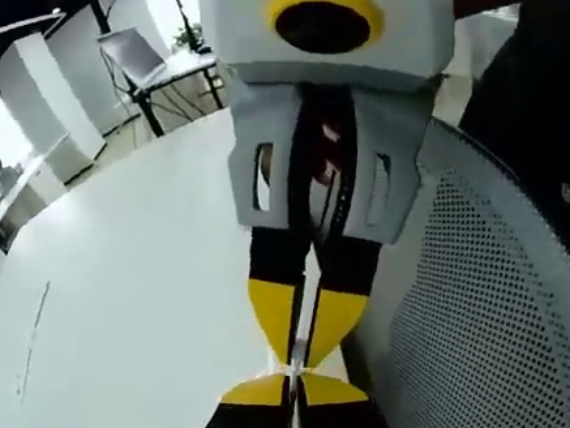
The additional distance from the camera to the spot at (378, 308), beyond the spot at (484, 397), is 0.126m.
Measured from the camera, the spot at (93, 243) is 0.471m away.
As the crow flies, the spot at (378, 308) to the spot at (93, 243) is 0.540m.
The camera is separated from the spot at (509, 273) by 0.119m.
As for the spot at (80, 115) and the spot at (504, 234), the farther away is the spot at (80, 115).
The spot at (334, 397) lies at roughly 0.075m from the camera.
